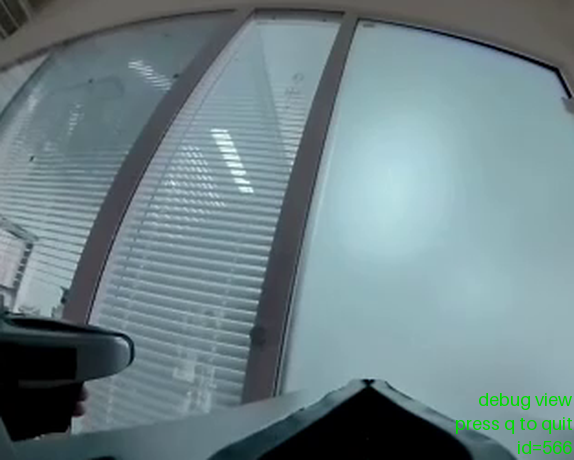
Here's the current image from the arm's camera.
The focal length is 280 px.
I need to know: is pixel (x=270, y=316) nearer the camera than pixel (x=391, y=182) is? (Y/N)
Y
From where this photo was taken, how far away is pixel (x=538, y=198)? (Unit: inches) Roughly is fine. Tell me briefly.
Looks like 21 inches.
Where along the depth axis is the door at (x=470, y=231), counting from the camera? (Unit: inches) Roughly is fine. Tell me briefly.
Looks like 21 inches.
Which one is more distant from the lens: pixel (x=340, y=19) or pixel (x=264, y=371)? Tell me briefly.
Pixel (x=340, y=19) is more distant.
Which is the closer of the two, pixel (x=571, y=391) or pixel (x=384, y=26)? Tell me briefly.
Pixel (x=571, y=391), I think.
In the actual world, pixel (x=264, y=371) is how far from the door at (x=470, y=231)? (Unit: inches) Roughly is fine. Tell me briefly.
They're about 21 inches apart.
